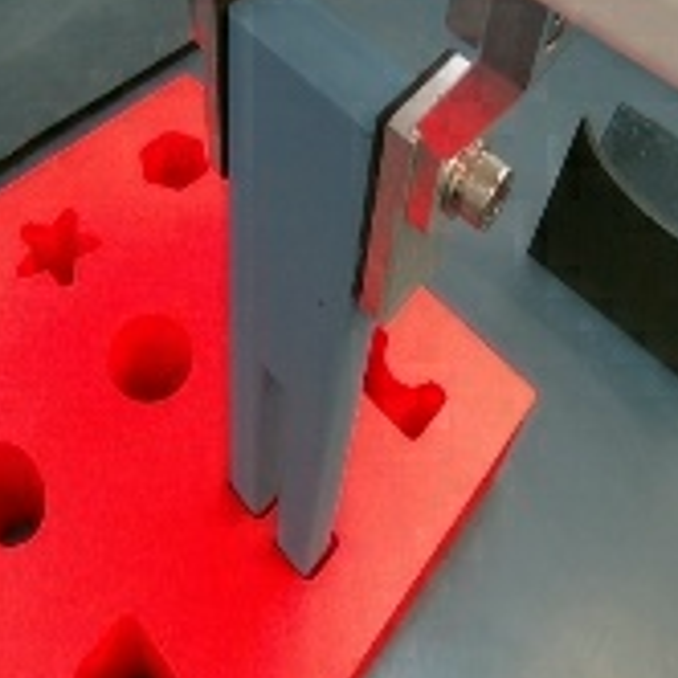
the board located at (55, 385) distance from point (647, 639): 26.0 centimeters
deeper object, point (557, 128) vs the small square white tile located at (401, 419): not found
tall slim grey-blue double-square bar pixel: (296, 263)
